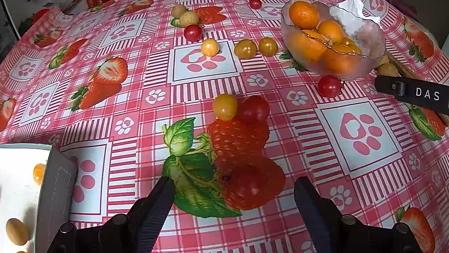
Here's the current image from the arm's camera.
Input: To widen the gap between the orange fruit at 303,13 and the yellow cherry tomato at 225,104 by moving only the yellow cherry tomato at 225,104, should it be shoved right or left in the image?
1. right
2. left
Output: 2
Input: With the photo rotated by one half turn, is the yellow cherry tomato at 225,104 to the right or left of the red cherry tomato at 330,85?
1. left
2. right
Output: 2
